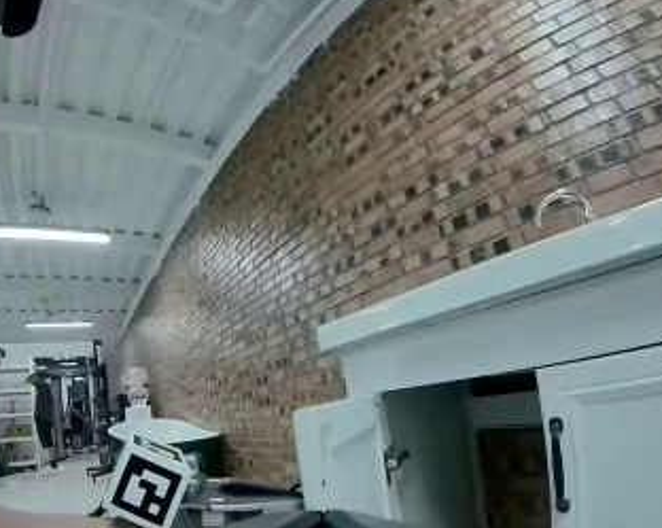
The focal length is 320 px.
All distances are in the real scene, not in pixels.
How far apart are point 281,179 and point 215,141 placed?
1288mm

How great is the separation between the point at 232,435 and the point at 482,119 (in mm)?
2161

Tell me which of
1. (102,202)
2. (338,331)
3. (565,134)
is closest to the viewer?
(338,331)

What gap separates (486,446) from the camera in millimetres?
736

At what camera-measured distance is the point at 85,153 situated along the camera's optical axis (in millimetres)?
2439

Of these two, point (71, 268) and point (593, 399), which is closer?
point (593, 399)

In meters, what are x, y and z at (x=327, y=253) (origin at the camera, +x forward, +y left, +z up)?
(1.419, 0.014, 0.047)

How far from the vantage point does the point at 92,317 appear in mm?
4305

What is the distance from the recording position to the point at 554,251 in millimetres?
338

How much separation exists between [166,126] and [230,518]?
2908 mm

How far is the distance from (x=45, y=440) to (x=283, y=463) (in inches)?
188.19

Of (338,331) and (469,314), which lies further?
(338,331)

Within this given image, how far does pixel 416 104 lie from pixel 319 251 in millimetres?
712

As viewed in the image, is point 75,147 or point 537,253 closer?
point 537,253

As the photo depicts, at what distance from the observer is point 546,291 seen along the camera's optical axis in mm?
365

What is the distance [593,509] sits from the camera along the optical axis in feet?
0.813

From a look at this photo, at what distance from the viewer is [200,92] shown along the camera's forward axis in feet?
7.425

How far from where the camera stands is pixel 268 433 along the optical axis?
5.122 feet

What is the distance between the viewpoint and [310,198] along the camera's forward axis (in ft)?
5.160

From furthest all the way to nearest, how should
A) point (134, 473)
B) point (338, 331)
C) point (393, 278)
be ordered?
point (393, 278) → point (338, 331) → point (134, 473)

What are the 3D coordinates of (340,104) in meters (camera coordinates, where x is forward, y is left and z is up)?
(1.518, -0.045, 0.751)

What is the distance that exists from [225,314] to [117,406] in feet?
9.625

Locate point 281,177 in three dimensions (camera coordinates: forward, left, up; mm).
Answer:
(1811, 271, 486)
